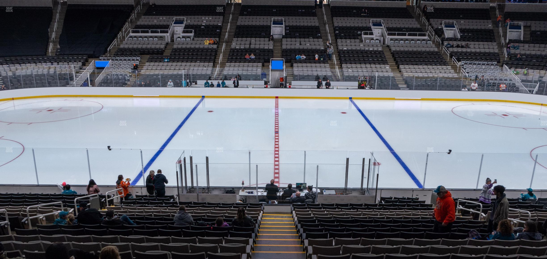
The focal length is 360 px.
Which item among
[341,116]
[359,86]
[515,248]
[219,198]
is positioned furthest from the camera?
[359,86]

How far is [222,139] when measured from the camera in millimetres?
13758

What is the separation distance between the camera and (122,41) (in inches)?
1184

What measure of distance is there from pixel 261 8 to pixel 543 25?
82.5 ft

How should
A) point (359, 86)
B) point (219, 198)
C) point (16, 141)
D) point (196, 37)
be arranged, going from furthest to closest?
point (196, 37)
point (359, 86)
point (16, 141)
point (219, 198)

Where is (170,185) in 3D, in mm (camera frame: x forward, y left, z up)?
(9867, 2844, -1547)

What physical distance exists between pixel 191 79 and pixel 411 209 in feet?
58.3

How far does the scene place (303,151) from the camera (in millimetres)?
9203

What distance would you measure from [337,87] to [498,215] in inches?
708

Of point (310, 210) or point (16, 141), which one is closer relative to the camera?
point (310, 210)

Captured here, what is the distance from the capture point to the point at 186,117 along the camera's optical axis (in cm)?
1723

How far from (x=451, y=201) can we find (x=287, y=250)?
8.38 ft

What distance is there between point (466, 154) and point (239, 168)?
19.5 feet

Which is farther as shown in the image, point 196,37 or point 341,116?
point 196,37

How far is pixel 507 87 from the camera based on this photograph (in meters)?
21.6

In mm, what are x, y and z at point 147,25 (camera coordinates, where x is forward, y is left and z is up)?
(31188, 11038, 9067)

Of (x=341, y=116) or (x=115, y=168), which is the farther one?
(x=341, y=116)

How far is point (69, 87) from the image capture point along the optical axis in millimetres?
22297

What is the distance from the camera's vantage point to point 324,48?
2845 centimetres

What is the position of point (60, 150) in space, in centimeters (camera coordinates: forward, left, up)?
(934, 558, -55)

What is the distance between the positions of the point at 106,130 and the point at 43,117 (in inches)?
185

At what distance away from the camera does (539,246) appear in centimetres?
462

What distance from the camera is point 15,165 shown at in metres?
9.42
